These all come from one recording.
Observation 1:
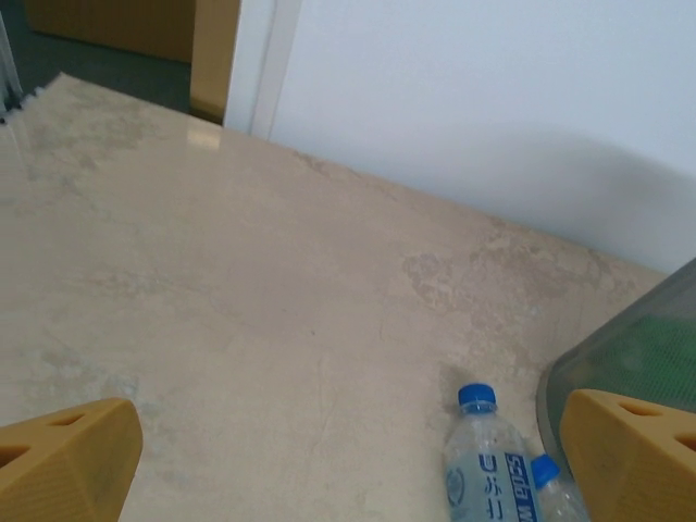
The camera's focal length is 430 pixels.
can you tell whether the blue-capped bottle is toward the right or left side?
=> right
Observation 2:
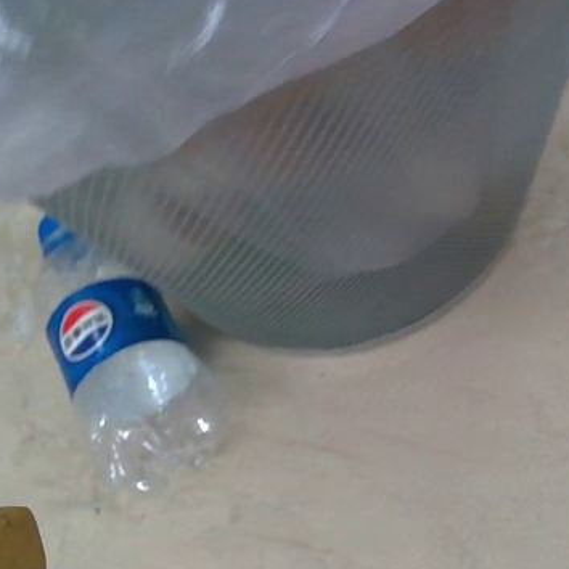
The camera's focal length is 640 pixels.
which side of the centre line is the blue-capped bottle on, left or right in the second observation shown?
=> left
